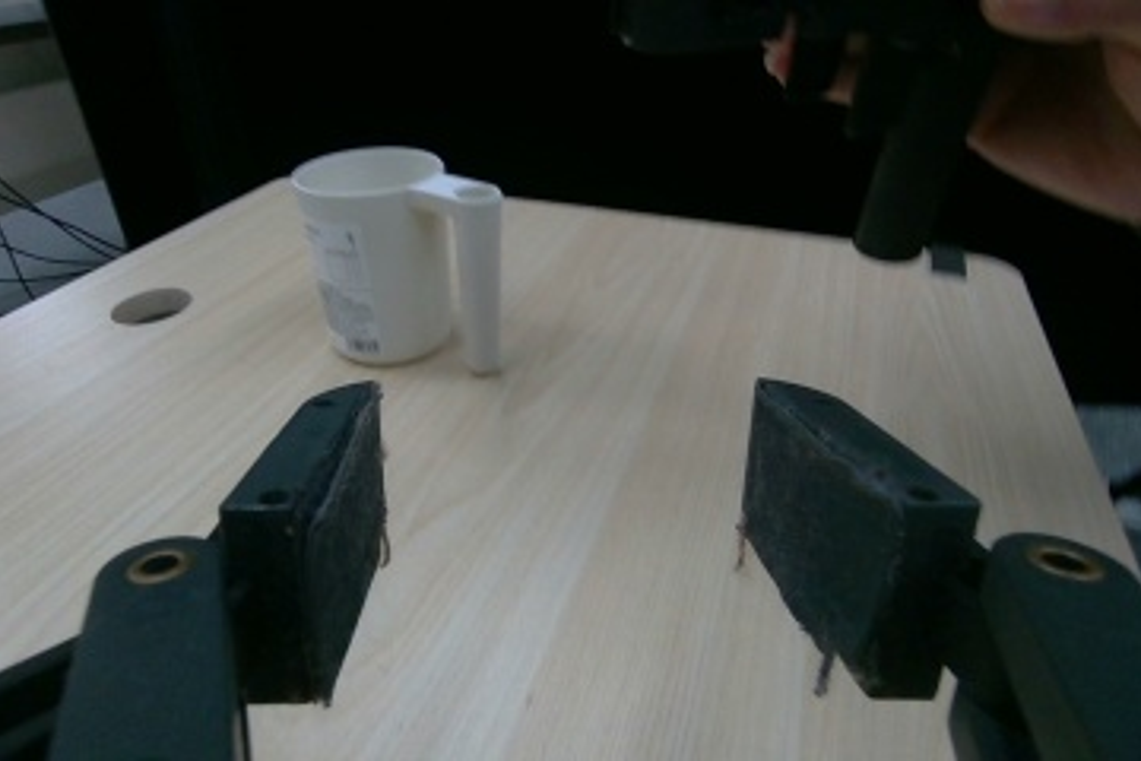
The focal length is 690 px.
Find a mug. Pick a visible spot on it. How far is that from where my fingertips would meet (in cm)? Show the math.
Where the fingertips would meet: pixel (572, 426), depth ≈ 11.4 cm
Mug: pixel (372, 252), depth ≈ 33.0 cm
Forward = object depth − fingertip depth = 33.0 − 11.4 = 21.6 cm
Right of the fingertips ≈ -7.7 cm
Down from the fingertips ≈ -6.9 cm
Straight-line distance = √(forward² + right² + down²) = √(21.6² + (-7.7)² + (-6.9)²) = 23.9 cm
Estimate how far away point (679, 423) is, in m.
0.33
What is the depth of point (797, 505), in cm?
8.6
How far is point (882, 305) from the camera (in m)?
0.42
